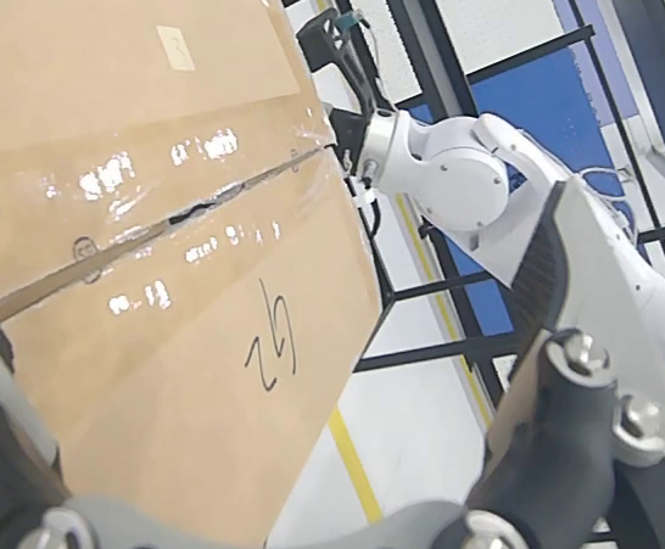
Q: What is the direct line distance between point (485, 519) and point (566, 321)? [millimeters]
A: Best guess: 39 millimeters.
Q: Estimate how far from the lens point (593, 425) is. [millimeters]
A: 84 millimeters from the camera.
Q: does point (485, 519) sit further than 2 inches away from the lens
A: Yep
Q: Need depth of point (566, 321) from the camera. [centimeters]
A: Maybe 9.6 centimeters.
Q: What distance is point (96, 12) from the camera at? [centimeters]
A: The camera is 18.9 centimeters from point (96, 12).
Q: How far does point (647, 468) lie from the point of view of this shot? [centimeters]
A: Close to 8.9 centimeters.
